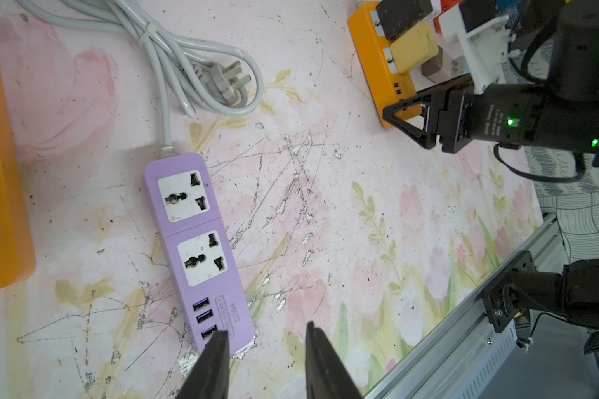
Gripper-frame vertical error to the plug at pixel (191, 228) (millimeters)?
Move 28 mm down.
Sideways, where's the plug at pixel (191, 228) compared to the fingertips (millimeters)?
I'd say 61 mm left.
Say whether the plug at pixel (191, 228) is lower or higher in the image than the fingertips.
The plug at pixel (191, 228) is higher in the image.
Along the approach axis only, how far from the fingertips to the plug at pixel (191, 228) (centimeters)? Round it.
Approx. 12 cm.
